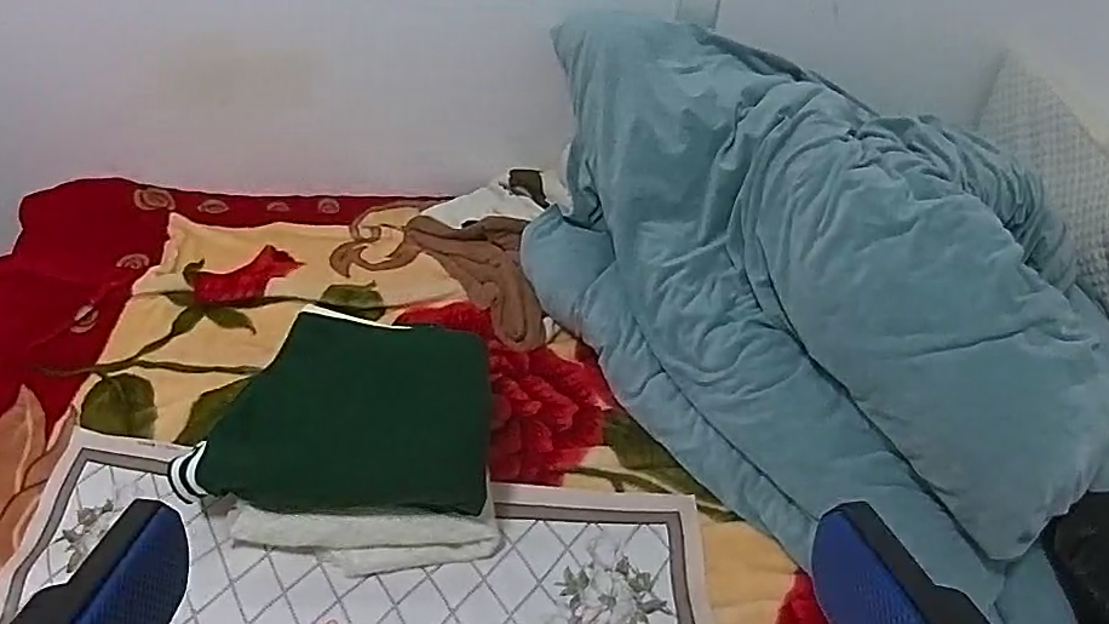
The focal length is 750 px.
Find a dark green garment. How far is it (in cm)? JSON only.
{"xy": [361, 417], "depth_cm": 77.2}
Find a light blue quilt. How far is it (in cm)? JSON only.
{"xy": [825, 296], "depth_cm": 77.7}
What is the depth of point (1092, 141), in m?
1.010
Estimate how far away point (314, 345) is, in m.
0.844
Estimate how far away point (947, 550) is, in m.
0.707
